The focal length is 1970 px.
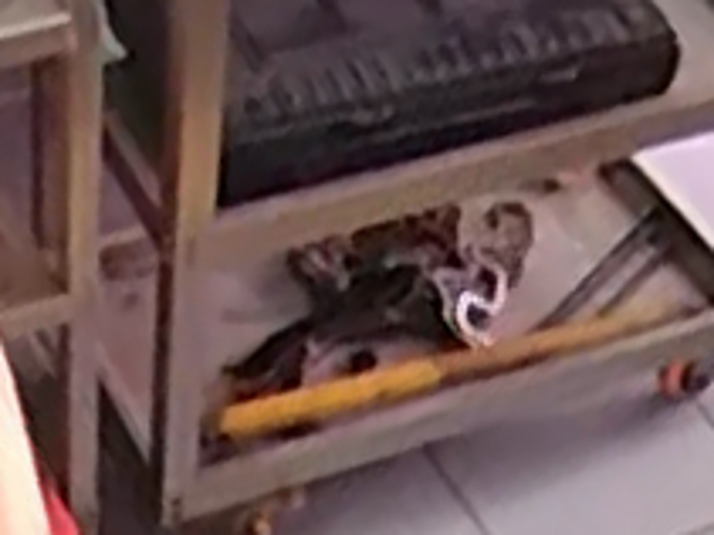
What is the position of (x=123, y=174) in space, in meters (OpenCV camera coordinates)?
(-0.194, -0.077, 1.632)

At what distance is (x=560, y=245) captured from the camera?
2.240 meters

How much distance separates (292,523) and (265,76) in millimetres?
481

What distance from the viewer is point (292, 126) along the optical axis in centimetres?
169.3

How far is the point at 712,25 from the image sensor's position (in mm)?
1972

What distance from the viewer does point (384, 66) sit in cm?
174.9

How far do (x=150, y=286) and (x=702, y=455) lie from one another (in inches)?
28.92

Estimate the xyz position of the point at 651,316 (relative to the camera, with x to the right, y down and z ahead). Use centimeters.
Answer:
(31.3, 5.2, 211.4)

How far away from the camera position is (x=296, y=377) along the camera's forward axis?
2.020m

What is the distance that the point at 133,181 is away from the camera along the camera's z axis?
5.349ft

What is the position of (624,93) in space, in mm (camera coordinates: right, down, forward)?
(242, -158, 1787)

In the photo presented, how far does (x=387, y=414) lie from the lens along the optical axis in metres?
1.988

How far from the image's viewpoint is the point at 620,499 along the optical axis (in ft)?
6.867

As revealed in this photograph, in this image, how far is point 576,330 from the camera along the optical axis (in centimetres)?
211.7
